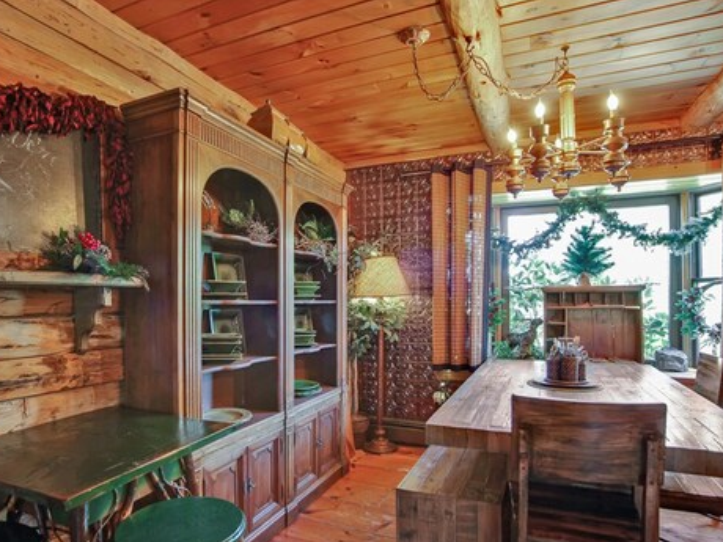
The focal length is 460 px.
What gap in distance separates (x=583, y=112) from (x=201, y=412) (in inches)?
129

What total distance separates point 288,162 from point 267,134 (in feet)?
0.67

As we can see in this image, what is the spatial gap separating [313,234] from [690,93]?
264 cm

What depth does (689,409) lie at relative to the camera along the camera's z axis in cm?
213

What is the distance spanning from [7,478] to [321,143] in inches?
131

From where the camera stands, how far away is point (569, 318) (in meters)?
3.83

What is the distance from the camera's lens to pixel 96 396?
1.86 meters

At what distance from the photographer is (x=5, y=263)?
1.54m

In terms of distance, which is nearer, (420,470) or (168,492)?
(168,492)

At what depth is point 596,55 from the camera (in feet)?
8.78

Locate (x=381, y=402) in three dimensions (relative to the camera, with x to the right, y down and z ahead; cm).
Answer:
(16, 114, 397)

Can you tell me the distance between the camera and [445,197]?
161 inches

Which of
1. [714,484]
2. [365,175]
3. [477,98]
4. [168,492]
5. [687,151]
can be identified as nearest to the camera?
[168,492]

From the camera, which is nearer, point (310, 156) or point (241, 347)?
point (241, 347)

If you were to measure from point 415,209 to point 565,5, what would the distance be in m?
2.17

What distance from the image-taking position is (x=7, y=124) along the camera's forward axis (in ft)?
5.13

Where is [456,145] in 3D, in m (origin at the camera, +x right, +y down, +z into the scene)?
(0.81, -1.08, 4.09)

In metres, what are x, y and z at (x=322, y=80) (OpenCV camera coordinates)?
(-0.24, -1.17, 2.86)

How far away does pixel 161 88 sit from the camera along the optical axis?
2.37 meters

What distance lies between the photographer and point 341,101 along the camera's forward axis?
124 inches

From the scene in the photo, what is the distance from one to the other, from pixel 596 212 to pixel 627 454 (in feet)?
8.82

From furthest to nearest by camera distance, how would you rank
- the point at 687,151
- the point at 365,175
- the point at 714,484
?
the point at 365,175 → the point at 687,151 → the point at 714,484

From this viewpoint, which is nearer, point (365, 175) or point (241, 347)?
point (241, 347)
